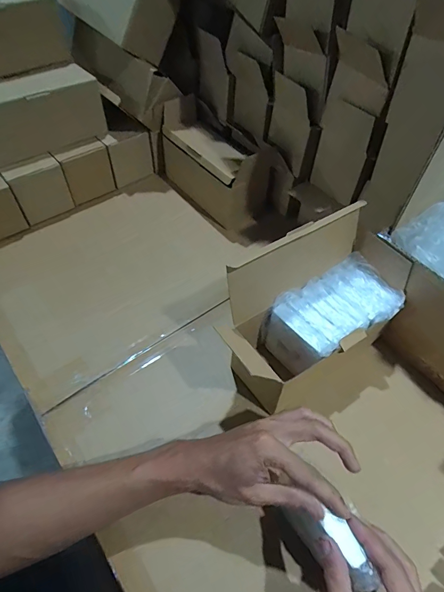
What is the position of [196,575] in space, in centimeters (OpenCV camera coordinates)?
(-2.6, 28.3, 36.8)

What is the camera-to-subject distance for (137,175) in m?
0.751

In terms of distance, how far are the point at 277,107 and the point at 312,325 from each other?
378 mm

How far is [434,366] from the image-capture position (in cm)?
48.8

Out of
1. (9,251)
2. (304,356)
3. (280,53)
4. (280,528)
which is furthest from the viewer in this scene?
(9,251)

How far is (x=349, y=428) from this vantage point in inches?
18.07

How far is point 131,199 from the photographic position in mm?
722

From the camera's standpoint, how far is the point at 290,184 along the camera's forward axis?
0.649 m

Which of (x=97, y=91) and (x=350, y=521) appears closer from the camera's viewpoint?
(x=350, y=521)

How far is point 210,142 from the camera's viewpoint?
2.130 feet

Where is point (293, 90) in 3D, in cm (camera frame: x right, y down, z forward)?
(11.2, -32.1, 56.8)

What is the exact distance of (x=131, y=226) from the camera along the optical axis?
0.686 meters

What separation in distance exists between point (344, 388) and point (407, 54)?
40.8 cm

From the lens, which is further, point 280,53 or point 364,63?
point 280,53

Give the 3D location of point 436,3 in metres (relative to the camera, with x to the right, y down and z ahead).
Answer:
(0.220, -0.298, 0.371)

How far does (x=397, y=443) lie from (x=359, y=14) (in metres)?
0.520

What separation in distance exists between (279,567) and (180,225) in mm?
544

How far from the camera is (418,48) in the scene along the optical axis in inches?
15.95

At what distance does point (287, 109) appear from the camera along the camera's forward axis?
59.3cm

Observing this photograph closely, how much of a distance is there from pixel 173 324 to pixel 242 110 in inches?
17.46

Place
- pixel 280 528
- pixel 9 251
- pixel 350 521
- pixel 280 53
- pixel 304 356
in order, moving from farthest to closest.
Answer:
1. pixel 9 251
2. pixel 280 53
3. pixel 304 356
4. pixel 280 528
5. pixel 350 521

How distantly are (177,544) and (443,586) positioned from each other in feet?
0.890

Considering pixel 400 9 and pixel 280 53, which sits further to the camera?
pixel 280 53
